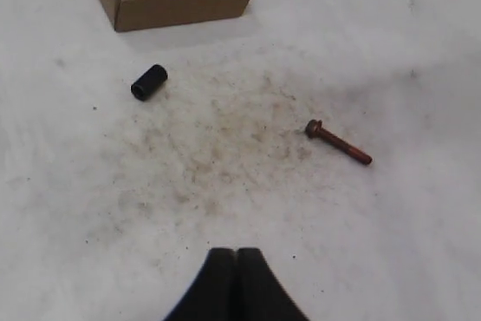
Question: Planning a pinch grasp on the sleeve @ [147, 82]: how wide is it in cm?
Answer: Roughly 1.8 cm.

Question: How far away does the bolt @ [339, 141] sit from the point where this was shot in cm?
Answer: Roughly 42.8 cm.

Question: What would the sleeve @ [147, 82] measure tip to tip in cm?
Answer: Roughly 4.0 cm.

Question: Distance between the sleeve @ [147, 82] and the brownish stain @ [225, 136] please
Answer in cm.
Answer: Roughly 8.6 cm.

